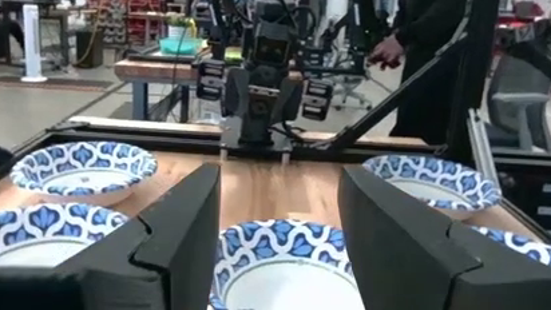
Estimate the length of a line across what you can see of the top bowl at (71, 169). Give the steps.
Real size ≈ 18.4 cm
Edges: (11, 173), (154, 173)
Apparent size = 154 − 11 = 143 px
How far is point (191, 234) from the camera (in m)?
0.07
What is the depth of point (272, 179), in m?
0.67
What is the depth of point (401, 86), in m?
0.74
